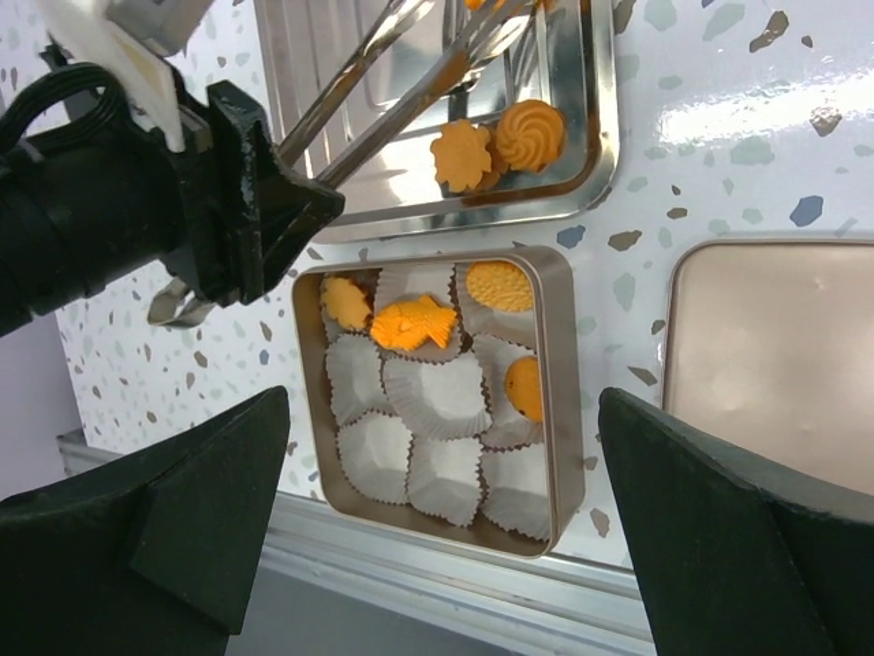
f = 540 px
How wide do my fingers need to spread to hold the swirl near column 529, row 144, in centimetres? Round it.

Roughly 4 centimetres.

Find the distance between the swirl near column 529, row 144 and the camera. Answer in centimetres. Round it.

It's about 31 centimetres away.

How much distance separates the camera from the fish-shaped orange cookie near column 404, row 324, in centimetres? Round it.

The depth is 37 centimetres.

